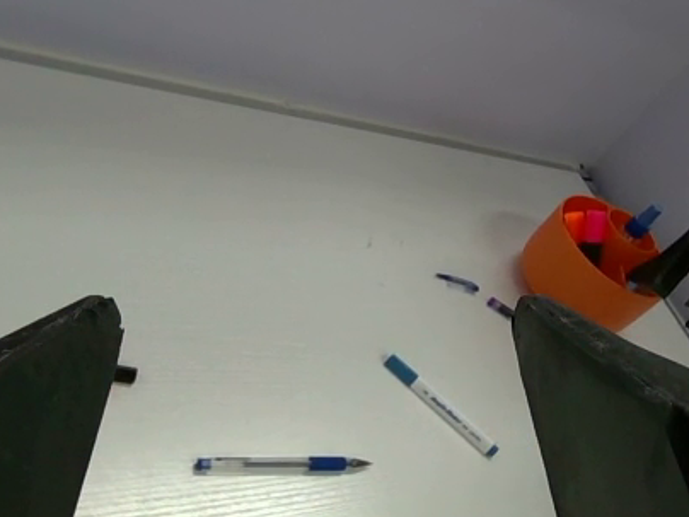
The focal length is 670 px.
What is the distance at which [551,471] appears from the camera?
0.130m

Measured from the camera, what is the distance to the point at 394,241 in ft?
2.333

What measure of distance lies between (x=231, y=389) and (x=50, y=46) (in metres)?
0.422

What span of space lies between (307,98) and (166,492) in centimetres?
52.5

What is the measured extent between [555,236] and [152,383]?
448 mm

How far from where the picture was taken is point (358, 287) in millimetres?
641

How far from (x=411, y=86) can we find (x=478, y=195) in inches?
6.45

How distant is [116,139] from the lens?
621 millimetres

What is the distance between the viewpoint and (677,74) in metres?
0.962

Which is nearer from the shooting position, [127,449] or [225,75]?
[127,449]

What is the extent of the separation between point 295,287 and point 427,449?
0.179m

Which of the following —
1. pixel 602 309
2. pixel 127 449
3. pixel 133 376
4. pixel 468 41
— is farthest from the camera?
pixel 468 41

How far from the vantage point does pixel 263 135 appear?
28.71 inches

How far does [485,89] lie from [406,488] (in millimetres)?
563

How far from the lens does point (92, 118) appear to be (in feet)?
2.048

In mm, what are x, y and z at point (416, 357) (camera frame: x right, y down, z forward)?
(66, 90, 616)

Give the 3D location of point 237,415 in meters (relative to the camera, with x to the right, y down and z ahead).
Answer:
(-0.079, 0.115, 0.495)

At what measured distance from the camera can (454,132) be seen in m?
0.937

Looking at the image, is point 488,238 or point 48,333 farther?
point 488,238

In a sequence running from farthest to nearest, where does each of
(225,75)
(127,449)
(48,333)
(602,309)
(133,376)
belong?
1. (225,75)
2. (602,309)
3. (133,376)
4. (127,449)
5. (48,333)

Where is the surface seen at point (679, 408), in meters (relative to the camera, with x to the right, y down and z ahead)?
(0.041, 0.019, 0.083)

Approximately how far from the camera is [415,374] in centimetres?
59.3

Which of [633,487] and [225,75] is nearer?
[633,487]
